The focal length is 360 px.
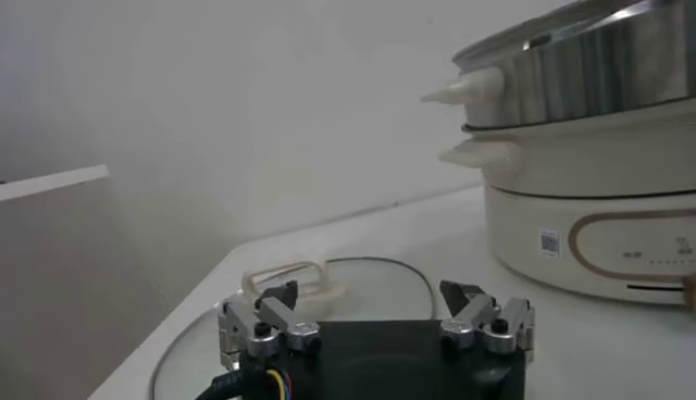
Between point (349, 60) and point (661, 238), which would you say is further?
point (349, 60)

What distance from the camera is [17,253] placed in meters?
0.770

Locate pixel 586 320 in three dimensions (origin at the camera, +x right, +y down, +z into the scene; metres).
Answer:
(0.179, 0.088, 0.269)

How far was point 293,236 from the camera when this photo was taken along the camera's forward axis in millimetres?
711

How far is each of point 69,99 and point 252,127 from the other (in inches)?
14.34

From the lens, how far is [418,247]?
495 mm

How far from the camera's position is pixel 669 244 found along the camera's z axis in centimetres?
22.6

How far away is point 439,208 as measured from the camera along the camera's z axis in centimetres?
63.9

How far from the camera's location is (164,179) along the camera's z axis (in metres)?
0.728

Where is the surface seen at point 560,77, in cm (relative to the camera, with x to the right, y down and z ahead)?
(14.1, -8.5, 23.8)

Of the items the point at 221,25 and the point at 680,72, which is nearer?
the point at 680,72

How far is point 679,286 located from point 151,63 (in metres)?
0.808

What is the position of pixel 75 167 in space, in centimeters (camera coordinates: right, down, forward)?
(-56.6, -7.3, 72.5)

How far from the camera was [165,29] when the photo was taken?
661 millimetres

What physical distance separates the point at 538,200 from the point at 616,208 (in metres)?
0.054

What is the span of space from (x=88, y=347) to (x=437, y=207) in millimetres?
858

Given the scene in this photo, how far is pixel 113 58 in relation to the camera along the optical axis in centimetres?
67.3

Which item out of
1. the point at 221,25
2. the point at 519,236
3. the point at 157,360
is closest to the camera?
the point at 519,236

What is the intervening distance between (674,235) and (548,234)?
0.076 meters

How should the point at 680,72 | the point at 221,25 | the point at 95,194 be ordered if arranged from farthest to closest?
the point at 95,194, the point at 221,25, the point at 680,72

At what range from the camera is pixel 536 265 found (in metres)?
0.303

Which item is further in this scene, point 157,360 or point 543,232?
point 157,360

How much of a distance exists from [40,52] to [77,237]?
37.0 centimetres
